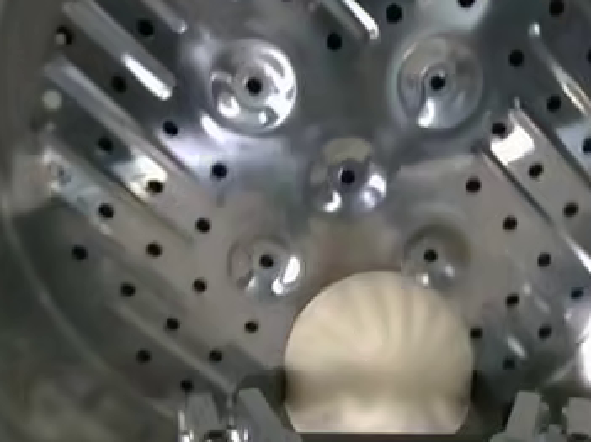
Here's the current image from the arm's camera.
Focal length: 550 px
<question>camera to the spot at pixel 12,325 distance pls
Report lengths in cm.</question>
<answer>The spot at pixel 12,325 sits about 22.1 centimeters away.</answer>
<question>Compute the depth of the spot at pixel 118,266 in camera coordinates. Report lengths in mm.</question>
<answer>Maybe 246 millimeters.</answer>
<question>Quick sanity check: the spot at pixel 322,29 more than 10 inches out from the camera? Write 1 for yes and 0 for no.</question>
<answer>0</answer>
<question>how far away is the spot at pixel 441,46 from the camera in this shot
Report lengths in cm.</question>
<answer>Approximately 21.0 centimeters.</answer>
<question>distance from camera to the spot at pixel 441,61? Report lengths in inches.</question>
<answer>Depth: 8.3 inches.</answer>
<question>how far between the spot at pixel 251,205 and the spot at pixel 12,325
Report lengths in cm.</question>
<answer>Around 10.2 centimeters, point to point.</answer>
